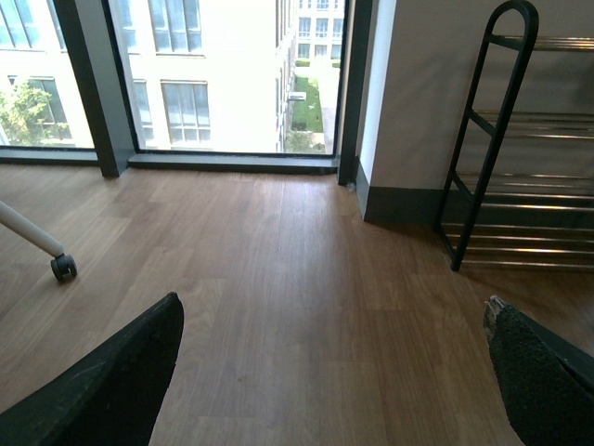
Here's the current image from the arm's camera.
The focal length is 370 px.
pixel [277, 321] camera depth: 74 centimeters
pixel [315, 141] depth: 147 centimeters
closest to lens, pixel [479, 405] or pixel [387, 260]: Pixel [479, 405]
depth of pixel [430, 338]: 71 centimeters
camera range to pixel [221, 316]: 75 centimeters
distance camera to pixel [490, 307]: 9 centimeters
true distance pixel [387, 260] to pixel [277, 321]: 34 centimeters
